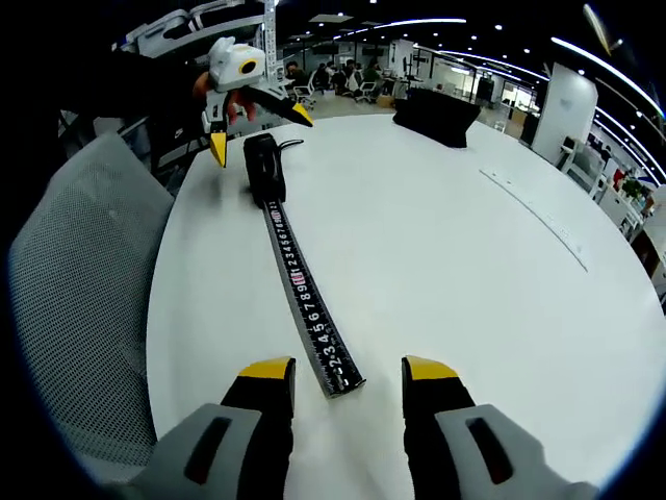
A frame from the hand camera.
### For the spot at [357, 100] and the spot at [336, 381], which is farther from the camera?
The spot at [357, 100]

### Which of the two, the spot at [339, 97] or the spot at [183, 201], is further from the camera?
The spot at [339, 97]

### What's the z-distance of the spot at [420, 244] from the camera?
Around 9.1 inches

